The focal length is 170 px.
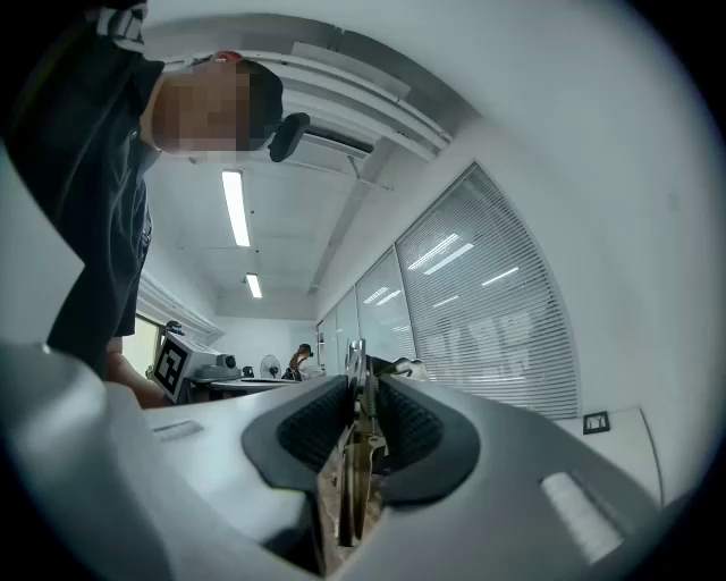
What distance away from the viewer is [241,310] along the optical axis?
4.472 m

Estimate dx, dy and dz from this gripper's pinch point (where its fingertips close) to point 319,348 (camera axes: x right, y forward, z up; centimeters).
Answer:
(-134.6, 485.8, -181.0)

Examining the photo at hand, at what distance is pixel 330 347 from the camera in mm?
3813

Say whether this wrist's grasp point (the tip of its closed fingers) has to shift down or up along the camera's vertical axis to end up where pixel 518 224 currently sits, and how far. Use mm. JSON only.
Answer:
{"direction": "up", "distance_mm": 425}

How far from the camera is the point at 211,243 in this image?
2.723 meters

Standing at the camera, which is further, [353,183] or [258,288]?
[258,288]

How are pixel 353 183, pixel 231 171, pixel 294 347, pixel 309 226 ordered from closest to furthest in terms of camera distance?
pixel 231 171, pixel 353 183, pixel 309 226, pixel 294 347

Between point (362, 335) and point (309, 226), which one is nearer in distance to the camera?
point (362, 335)

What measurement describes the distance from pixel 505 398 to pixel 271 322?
5.442m

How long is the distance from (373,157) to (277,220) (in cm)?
186.7

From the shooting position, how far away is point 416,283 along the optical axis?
1543 millimetres

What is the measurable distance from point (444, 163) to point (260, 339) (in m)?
5.621

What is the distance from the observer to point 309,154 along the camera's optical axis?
175.5cm

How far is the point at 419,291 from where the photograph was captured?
1505mm

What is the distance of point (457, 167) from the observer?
111.1cm

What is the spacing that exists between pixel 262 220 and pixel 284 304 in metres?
3.097

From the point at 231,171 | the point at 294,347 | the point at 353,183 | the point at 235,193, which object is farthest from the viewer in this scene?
the point at 294,347

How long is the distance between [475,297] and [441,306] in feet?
0.968

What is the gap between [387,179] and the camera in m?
2.048

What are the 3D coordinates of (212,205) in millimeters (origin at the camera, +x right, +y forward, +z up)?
(-2375, 2018, 1289)

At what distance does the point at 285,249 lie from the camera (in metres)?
3.415

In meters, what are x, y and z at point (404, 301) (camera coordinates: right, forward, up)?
(0.401, 1.658, -0.133)

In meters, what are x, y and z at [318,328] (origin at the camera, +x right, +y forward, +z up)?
(-1.420, 5.159, -1.268)

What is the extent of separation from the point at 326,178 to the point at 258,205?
118.3 centimetres

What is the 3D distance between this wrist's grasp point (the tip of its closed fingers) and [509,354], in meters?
1.131

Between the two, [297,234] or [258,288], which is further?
[258,288]

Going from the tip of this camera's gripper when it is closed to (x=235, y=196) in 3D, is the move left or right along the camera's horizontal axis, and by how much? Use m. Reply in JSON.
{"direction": "left", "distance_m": 1.381}
